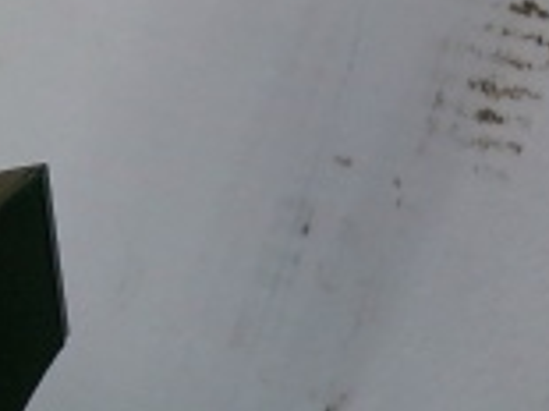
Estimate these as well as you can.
From where the picture was taken, the spot at [355, 373] is about 31.1 centimeters away.
The range from the camera to the spot at [122, 168] is 33.6 centimeters.
Relative to the camera, the spot at [366, 118] sits at a depth of 31.1 centimeters.
The segment joining the spot at [494, 65] and the spot at [86, 253] has a length of 18.8 centimeters.
The range from the camera to the spot at [494, 65] is 30.0 centimeters.
The distance from the camera to the spot at [86, 253] is 33.9 centimeters.
Measured point to point, the spot at [402, 51] and the spot at [366, 118] are 3.1 centimeters apart.
The 3D distance between the spot at [122, 168] and the spot at [355, 373] comes to 13.1 centimeters.
